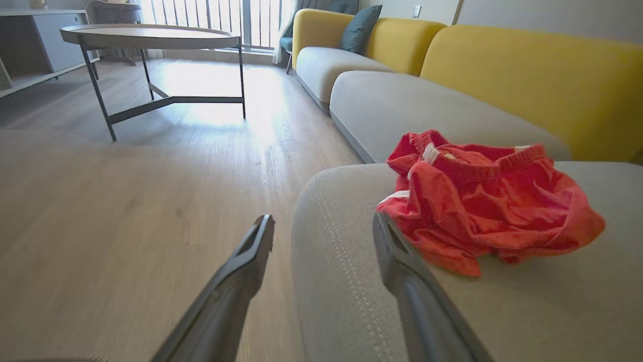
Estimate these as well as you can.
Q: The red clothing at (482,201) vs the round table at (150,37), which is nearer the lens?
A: red clothing
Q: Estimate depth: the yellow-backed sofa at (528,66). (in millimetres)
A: 944
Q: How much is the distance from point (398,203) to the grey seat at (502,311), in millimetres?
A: 139
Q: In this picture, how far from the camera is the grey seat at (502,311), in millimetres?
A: 227
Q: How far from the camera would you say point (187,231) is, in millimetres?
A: 742
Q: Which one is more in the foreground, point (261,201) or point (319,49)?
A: point (261,201)
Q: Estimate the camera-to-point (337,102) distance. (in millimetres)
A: 1400
